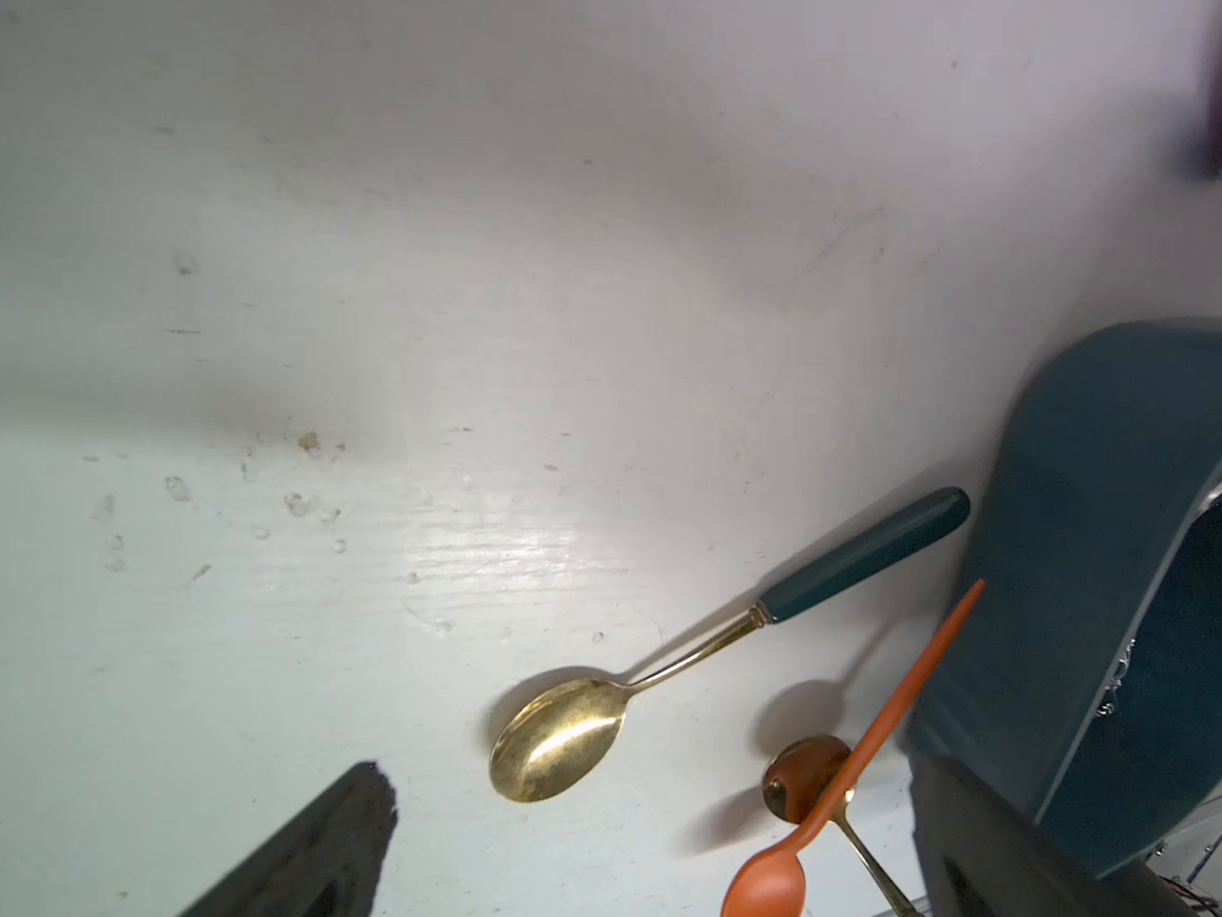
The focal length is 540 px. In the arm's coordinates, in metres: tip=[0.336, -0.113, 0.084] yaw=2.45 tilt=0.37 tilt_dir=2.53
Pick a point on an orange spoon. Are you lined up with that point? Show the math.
Orange spoon: pixel (765, 899)
Going straight down, the gripper lands at: (568, 555)
Gap right in the image ≈ 0.073 m
Gap up in the image ≈ -0.179 m
Image right, in the arm's axes = (cos(yaw), sin(yaw)) = (cos(2.45), sin(2.45)) = (-0.770, 0.638)
Image up, in the arm's axes = (-sin(yaw), cos(yaw)) = (-0.638, -0.770)
Move = gap right · image right + gap up · image up = 0.073 · (-0.770, 0.638) + (-0.179) · (-0.638, -0.770) = (0.058, 0.184) m
Goal = tip + move = (0.336, -0.113) + (0.058, 0.184) = (0.394, 0.071) m
Distance to move = √(0.058² + 0.184²) = 0.193 m
Lined up (within 0.02 m)? 0.193 ≥ 0.02, so no
